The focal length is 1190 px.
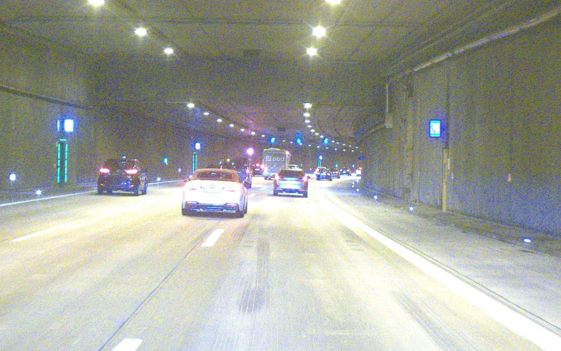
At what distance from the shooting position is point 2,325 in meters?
11.1

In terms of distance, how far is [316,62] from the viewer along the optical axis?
65.4 m

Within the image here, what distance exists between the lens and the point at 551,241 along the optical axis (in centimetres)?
2459

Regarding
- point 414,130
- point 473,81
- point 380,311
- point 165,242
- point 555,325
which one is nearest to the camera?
point 555,325

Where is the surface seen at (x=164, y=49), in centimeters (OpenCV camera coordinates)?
(-578, -622, 5931)

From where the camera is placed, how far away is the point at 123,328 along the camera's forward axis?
36.2 feet

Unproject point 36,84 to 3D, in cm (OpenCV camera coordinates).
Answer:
(-970, -358, 4748)

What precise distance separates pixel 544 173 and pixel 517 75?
424 cm

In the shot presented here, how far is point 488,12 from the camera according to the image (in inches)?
1269

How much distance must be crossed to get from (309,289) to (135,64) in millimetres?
52171

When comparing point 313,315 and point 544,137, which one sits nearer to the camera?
point 313,315

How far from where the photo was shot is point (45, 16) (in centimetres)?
4189

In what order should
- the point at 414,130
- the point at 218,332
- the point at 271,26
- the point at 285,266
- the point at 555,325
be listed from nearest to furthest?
the point at 218,332 < the point at 555,325 < the point at 285,266 < the point at 271,26 < the point at 414,130

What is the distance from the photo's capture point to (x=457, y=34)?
39.2 meters

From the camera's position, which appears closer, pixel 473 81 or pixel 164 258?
pixel 164 258

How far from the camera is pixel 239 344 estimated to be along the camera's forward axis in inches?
397

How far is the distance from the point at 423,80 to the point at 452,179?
434 inches

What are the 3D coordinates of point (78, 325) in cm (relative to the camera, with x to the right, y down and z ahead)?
(-189, 139, 1116)

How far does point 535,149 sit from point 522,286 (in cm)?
1380

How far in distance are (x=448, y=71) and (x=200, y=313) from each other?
3436 centimetres

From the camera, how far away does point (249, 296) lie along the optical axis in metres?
14.0

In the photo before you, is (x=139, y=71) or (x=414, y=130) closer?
(x=414, y=130)

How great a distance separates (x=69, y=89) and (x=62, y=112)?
2142 mm
